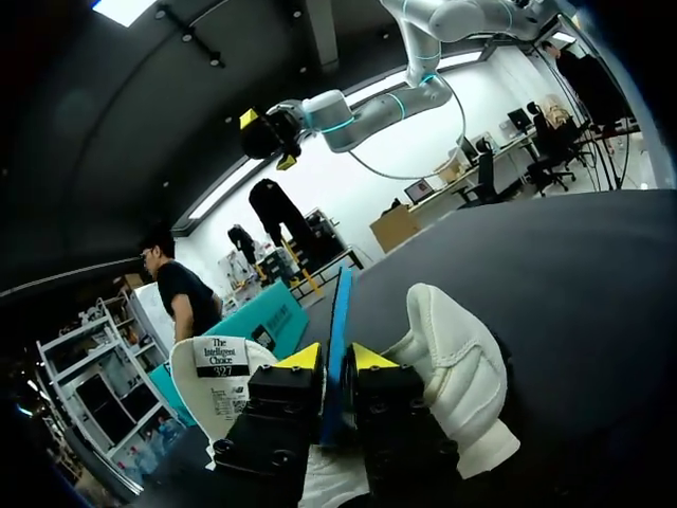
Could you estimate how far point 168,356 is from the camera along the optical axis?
199.6 centimetres

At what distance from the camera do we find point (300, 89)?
2560 mm

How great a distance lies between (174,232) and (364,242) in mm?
3213

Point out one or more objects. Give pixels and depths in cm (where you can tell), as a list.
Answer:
- thin blue insole [339, 308]
- white sneaker [455, 366]: 7.4 cm

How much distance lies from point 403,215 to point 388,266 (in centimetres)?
176.6

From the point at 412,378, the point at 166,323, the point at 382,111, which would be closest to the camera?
the point at 412,378

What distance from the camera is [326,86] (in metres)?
2.546

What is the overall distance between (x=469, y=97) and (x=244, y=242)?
170.87 inches

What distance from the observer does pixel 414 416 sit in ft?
0.198

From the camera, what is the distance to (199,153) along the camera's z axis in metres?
2.731

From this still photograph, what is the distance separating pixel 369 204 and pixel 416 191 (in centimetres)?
68.4

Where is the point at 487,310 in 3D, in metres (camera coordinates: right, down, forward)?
(0.177, 0.060, 0.214)

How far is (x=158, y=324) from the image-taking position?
6.890 feet

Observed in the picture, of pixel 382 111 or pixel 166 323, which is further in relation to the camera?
pixel 166 323

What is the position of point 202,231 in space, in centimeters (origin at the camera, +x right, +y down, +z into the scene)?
(-235.7, -49.7, 341.1)

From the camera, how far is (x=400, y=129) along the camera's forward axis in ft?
9.443

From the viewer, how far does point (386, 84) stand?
8.384ft

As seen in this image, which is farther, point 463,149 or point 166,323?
point 463,149
